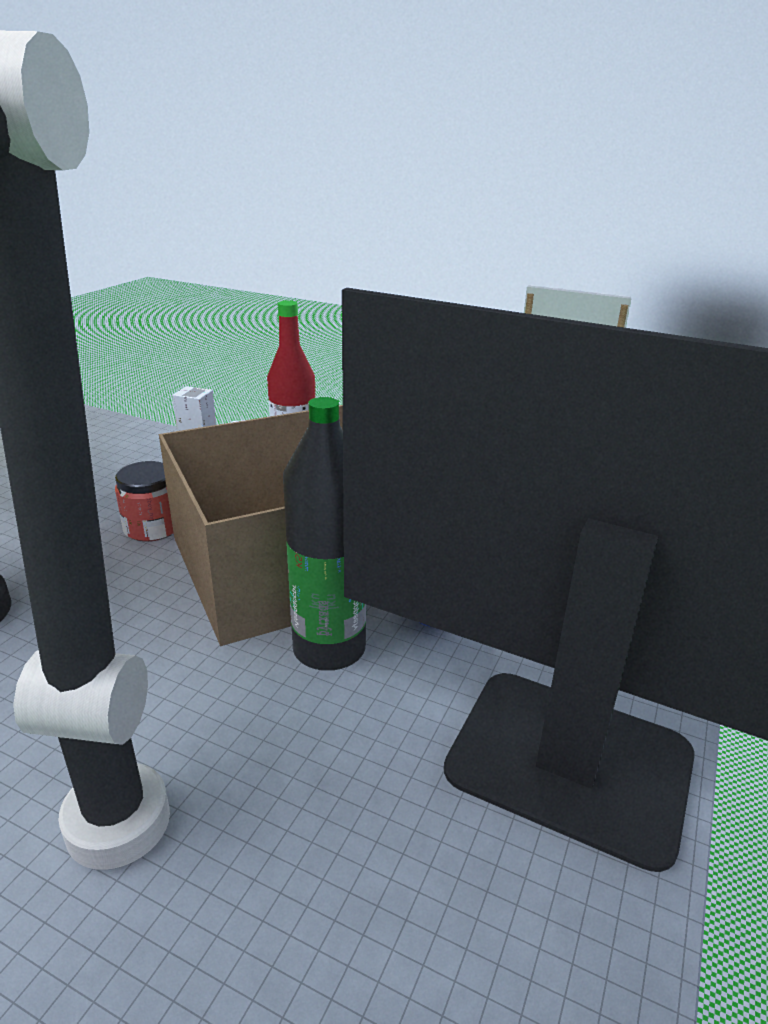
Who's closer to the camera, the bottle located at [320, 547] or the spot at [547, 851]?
The spot at [547, 851].

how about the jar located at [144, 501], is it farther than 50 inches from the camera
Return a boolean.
False

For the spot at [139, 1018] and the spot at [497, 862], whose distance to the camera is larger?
The spot at [497, 862].

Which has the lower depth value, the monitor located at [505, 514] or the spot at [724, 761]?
The monitor located at [505, 514].

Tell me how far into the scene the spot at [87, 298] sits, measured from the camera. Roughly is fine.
233 inches.

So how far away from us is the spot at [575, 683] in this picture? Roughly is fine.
24 inches.

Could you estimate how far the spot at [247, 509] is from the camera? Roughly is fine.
42 inches.

